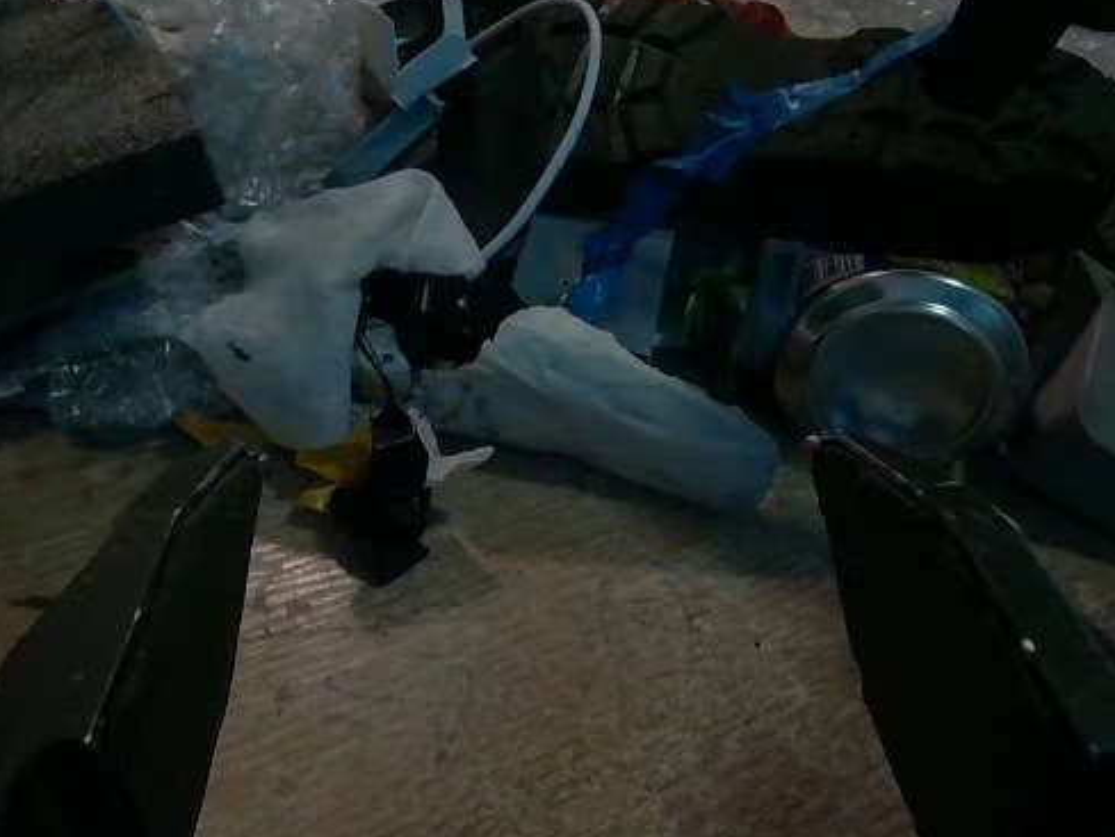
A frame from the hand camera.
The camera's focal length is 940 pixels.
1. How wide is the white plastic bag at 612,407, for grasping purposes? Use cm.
3.1 cm.
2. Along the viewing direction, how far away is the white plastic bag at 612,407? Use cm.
22.6 cm.
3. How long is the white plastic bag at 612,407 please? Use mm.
78 mm.
